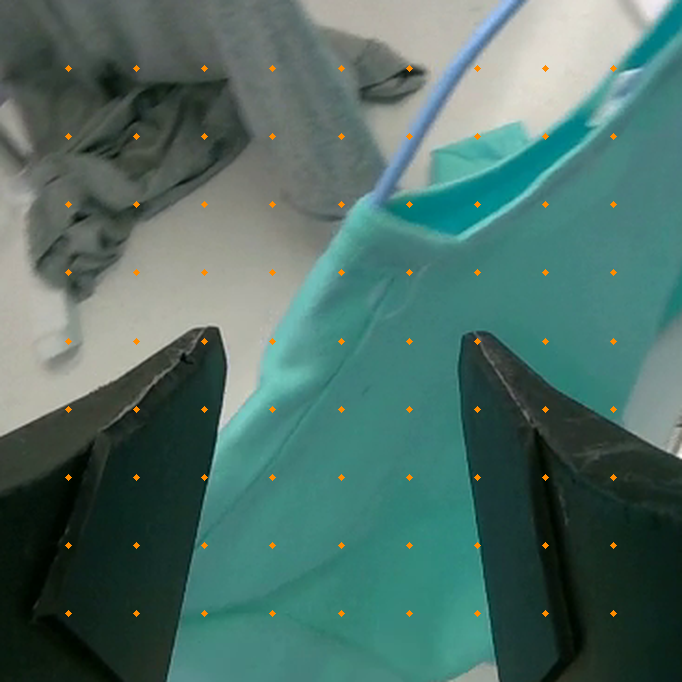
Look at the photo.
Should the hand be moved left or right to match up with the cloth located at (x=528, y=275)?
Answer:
right
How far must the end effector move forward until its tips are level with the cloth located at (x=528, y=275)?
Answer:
6 cm
